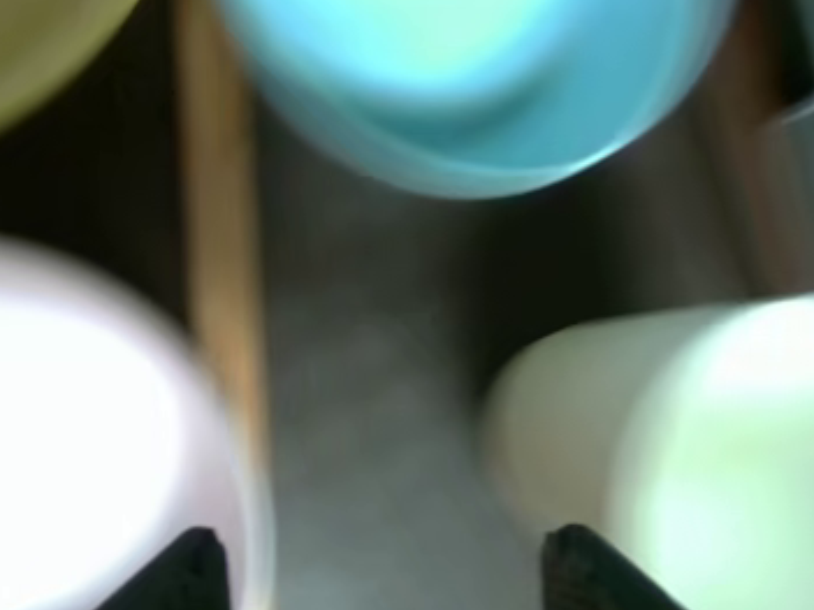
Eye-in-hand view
How far do the fingertips need to slide left or right to match up with the light blue bowl at (495, 147)? Answer: 1.2 inches to the right.
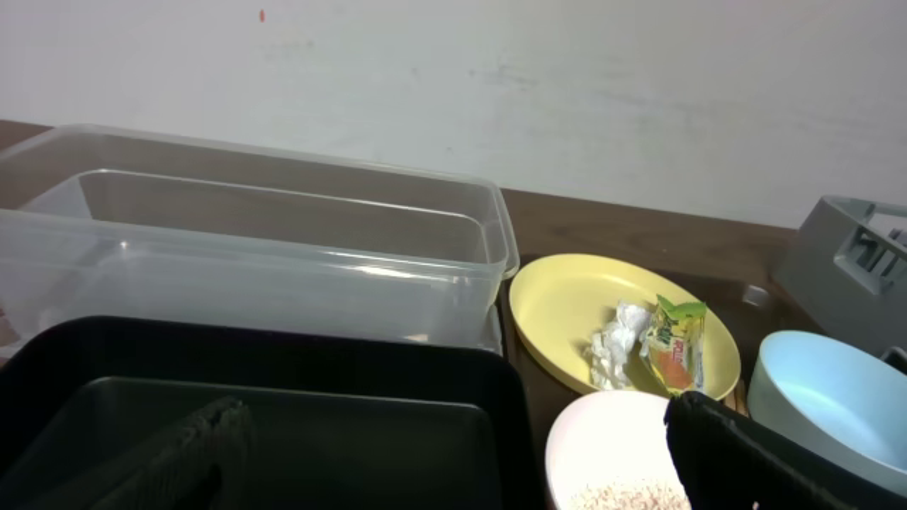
How far do the fingertips need to slide left or right to match up with the light blue bowl at (826, 398)? Answer: 11.1 inches to the right.
